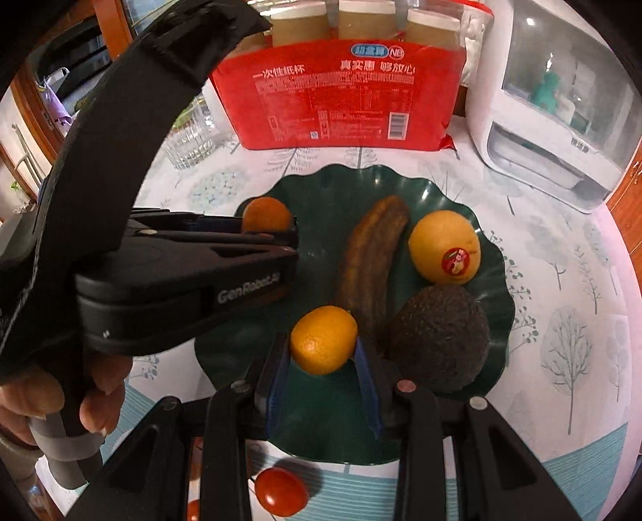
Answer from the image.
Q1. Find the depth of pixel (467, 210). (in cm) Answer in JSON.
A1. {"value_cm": 18.0}

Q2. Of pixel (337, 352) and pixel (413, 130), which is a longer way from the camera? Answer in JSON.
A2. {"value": "pixel (413, 130)"}

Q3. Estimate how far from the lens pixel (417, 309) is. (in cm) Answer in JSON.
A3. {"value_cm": 12.0}

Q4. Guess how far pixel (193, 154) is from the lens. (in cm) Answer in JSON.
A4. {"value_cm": 30.0}

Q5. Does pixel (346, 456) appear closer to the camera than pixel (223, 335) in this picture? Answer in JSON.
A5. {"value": true}

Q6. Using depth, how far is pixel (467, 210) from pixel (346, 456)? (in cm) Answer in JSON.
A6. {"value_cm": 20.7}

